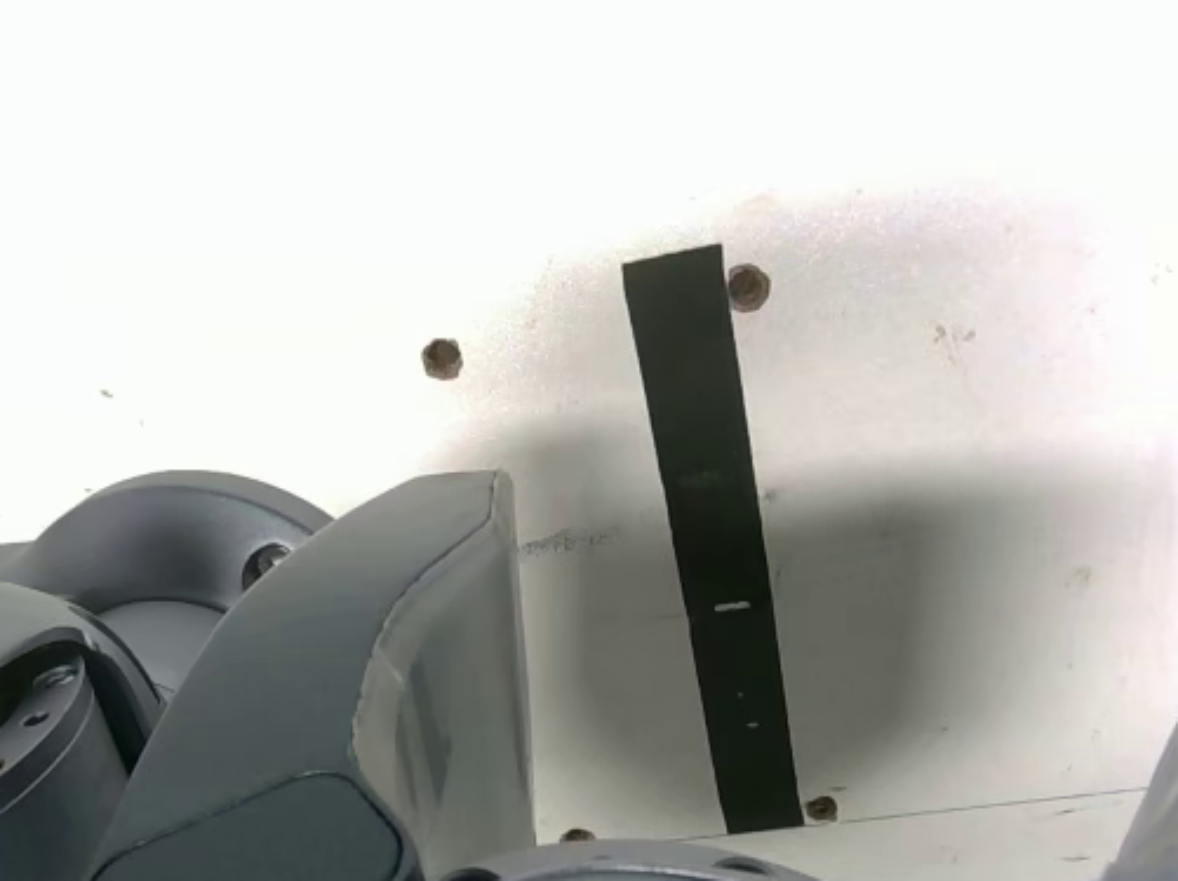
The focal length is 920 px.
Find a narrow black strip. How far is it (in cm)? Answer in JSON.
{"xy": [708, 541], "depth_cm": 20.9}
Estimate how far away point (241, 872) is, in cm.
6.8
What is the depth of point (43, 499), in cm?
22.0
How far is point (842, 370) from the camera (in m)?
0.190
